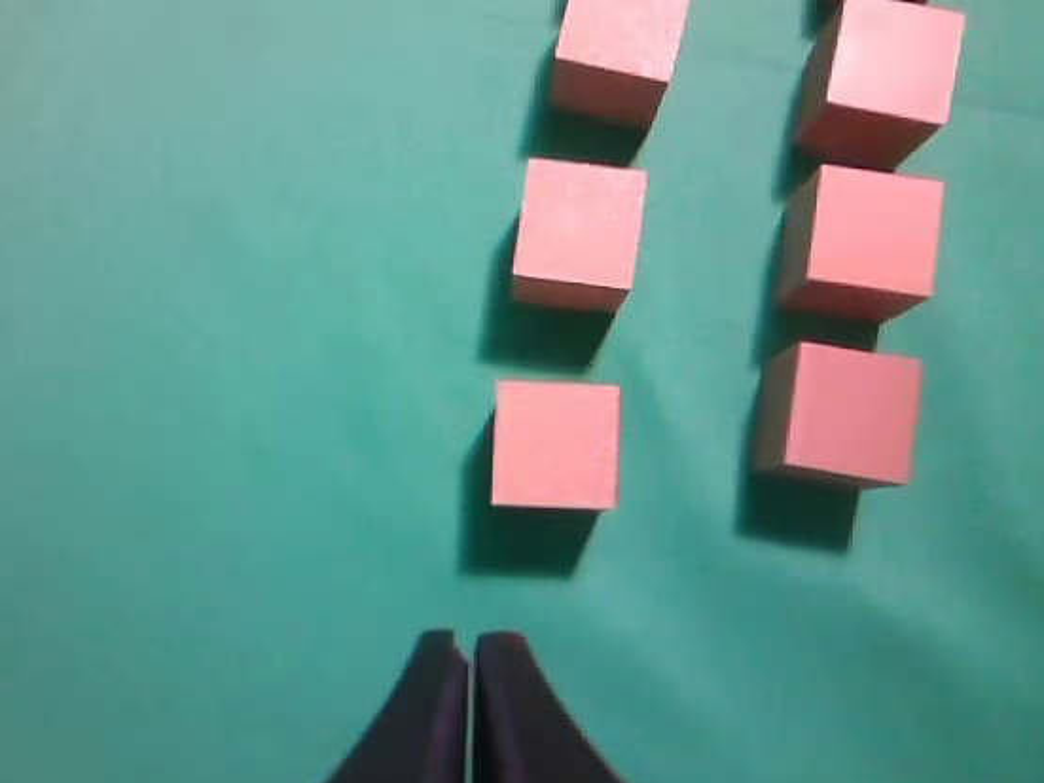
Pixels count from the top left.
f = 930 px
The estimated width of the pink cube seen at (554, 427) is 0.030 meters.
